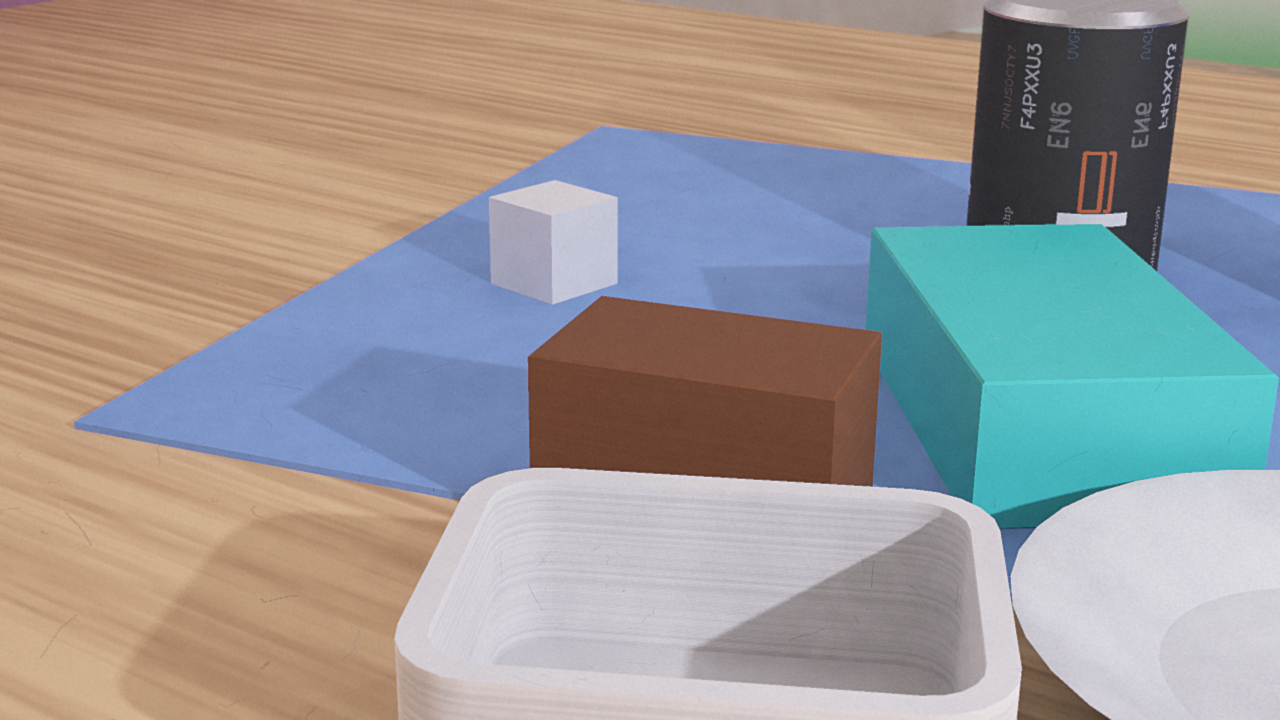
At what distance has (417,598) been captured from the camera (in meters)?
0.344

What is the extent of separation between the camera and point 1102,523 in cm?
43.6

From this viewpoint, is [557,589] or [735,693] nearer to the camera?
[735,693]

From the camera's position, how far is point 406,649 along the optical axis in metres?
0.326

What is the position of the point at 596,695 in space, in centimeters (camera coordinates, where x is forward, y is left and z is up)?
(31.3, 0.8, -6.1)

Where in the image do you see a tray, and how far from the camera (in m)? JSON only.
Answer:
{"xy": [708, 603], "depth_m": 0.404}

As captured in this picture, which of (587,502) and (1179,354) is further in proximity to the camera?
(1179,354)

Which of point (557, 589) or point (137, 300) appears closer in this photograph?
point (557, 589)

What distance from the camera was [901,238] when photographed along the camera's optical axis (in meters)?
0.574

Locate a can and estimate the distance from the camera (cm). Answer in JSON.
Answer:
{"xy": [1077, 115], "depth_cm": 61.4}

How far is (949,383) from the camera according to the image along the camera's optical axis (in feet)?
1.600

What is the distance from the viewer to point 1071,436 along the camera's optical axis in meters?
0.462

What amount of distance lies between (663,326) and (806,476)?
0.064 m

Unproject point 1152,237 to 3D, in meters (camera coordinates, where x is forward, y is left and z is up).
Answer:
(0.643, -0.193, 0.046)

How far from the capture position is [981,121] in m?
0.646

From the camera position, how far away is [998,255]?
0.557 meters

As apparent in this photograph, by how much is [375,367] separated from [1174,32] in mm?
308

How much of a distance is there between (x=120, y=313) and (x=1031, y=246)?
331 mm

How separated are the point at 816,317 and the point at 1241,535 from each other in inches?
8.55
